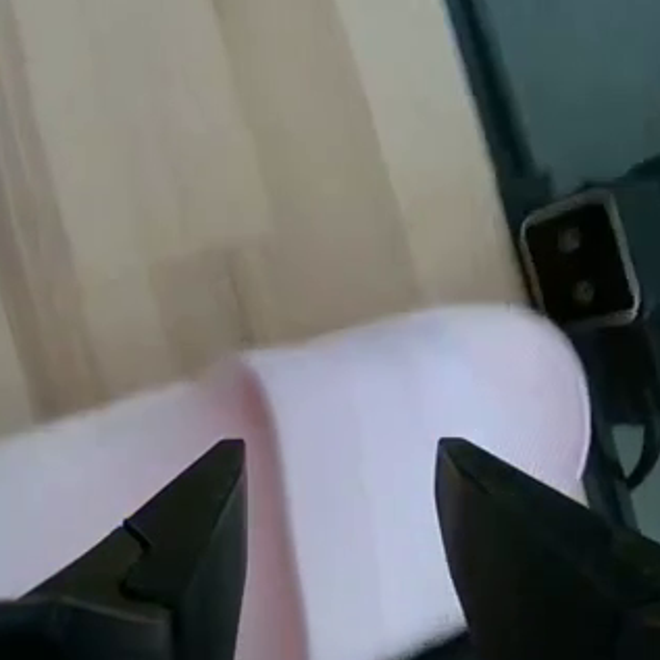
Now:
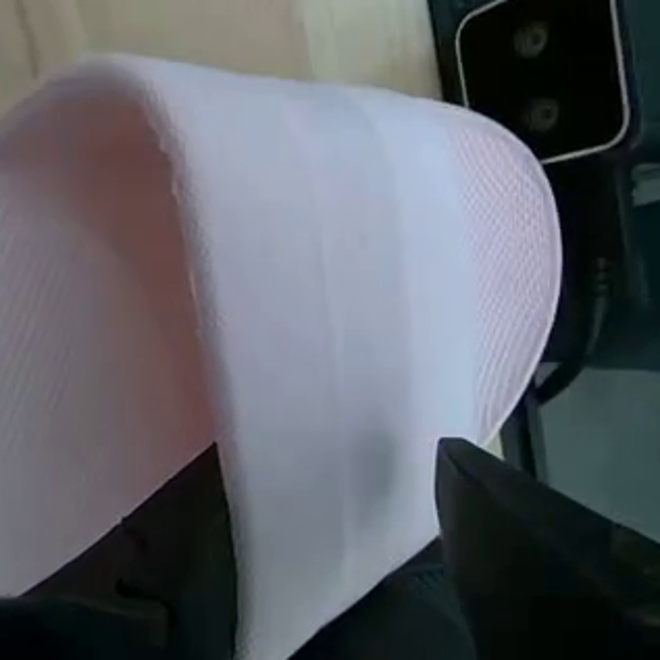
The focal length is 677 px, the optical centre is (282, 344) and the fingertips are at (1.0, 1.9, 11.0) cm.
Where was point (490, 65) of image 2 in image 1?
[544, 255]
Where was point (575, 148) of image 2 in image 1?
[610, 312]
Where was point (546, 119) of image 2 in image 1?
[587, 294]
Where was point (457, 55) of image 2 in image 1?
[523, 244]
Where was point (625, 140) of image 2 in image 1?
[639, 315]
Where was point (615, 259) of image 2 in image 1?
[655, 389]
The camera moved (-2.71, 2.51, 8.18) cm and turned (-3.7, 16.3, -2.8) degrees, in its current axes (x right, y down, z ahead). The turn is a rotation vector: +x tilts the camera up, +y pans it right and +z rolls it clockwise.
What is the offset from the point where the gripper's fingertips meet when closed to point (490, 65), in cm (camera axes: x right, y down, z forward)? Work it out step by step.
In image 1: (544, 255)
Lens distortion: small
With the camera's turn undone = (544, 255) rotated by (3.7, -16.3, 2.8) degrees = (346, 225)
Parallax in y = 225 − 65 = 160 px
Pixels from centre = 225 − 344 = -119 px
Depth = (focal length × move down − pixels from centre × move ahead) / parallax = (677 × 2.51 − (-119) × 8.18) / 160 = (1699.27 − (-973.42)) / 160 = 2672.69 / 160 = 16.7 cm
Right of the camera = (x − centre x) × depth / focal length = (490 − 282) × 16.7 / 677 = 5.1 cm
Down from the camera = (y − centre y) × depth / focal length = (65 − 344) × 16.7 / 677 = -6.9 cm
Offset = (right, down, depth) − fingertips = (5.1, -6.9, 16.7) − (1.0, 1.9, 11.0) = (4.1, -8.8, 5.7) cm
Is that point where the fingertips would close? no
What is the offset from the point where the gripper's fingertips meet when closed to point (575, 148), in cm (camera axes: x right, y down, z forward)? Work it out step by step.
In image 1: (610, 312)
Lens distortion: small
With the camera's turn undone = (610, 312) rotated by (3.7, -16.3, 2.8) degrees = (399, 283)
Parallax in x = 399 − 575 = -176 px
Pixels from centre = 399 − 282 = 117 px
Depth = (focal length × move right − pixels from centre × move ahead) / parallax = (677 × (-2.71) − 117 × 8.18) / (-176) = (-1834.67 − 957.06) / (-176) = -2791.73 / (-176) = 15.9 cm
Right of the camera = (x − centre x) × depth / focal length = (575 − 282) × 15.9 / 677 = 6.9 cm
Down from the camera = (y − centre y) × depth / focal length = (148 − 344) × 15.9 / 677 = -4.6 cm
Offset = (right, down, depth) − fingertips = (6.9, -4.6, 15.9) − (1.0, 1.9, 11.0) = (5.9, -6.5, 4.9) cm
Is that point where the fingertips would close? no
